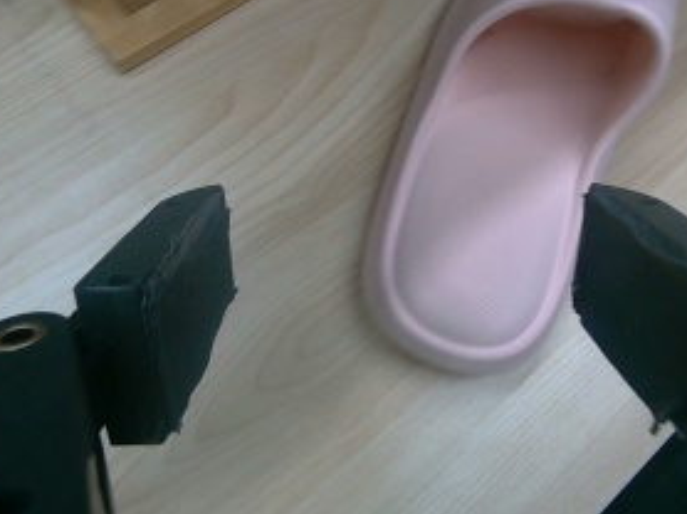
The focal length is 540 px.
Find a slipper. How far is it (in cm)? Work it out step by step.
Location: (544, 70)
Opposite edges: (415, 94), (597, 172)
Size in pixels = √((597 - 415)² + (172 - 94)²) = 198 px
Real size ≈ 9.1 cm
Depth = focal length × real size / size in pixels = 540 × 9.1 / 198 = 24.8 cm
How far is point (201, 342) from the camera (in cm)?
9.2
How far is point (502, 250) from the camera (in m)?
0.238
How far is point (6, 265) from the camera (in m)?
0.235
